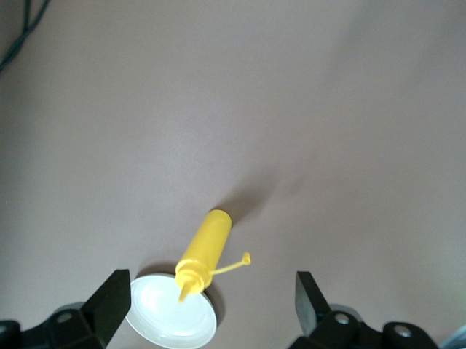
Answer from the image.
(1) Along the gripper's axis, how far is the yellow squeeze bottle ahead of the jaws? Tell me briefly.
Solution: About 17.4 centimeters along the axis.
(2) Exercise: find the lateral displacement from the fingertips to the yellow squeeze bottle. Tell me briefly.
Solution: Roughly 3.4 centimeters left for the yellow squeeze bottle.
